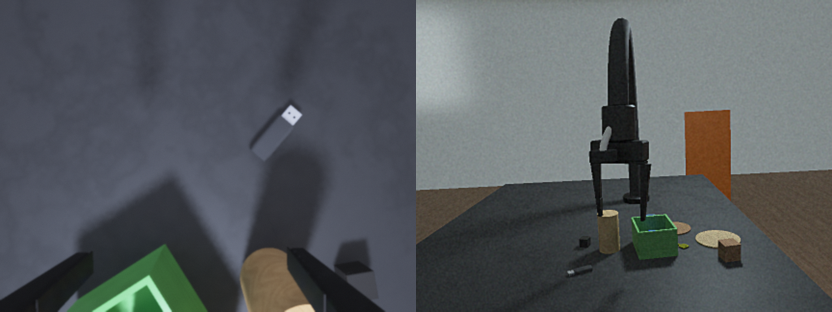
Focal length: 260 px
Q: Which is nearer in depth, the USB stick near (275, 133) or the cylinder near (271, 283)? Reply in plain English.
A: Looks like the cylinder.
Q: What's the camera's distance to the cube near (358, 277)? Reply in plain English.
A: 19.6 cm.
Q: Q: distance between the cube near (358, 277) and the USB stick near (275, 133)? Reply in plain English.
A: It comes to 12.3 cm.
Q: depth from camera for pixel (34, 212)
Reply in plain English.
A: 21.7 cm.
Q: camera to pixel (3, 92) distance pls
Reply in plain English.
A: Close to 21.9 cm.
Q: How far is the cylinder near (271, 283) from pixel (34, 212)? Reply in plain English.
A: Approximately 19.1 cm.
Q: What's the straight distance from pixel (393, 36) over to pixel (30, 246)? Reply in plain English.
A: I'd say 34.6 cm.
